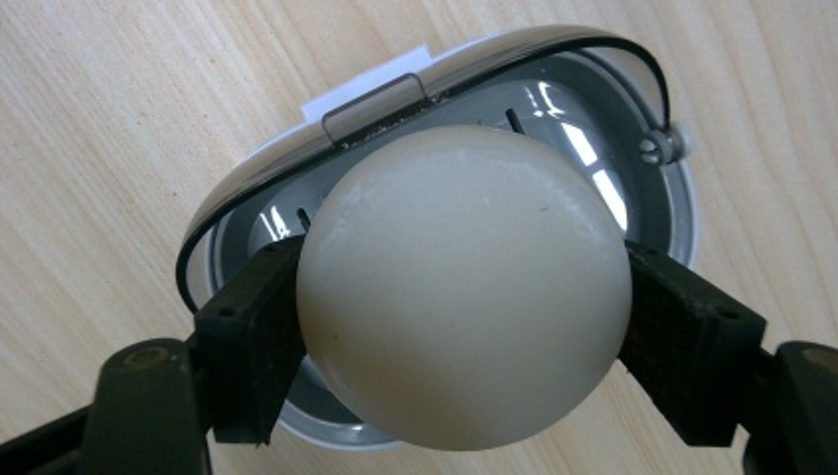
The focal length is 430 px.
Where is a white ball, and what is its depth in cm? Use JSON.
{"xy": [463, 278], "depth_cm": 7.5}
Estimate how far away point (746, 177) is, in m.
0.16
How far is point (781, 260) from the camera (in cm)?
16.4
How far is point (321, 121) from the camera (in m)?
0.14
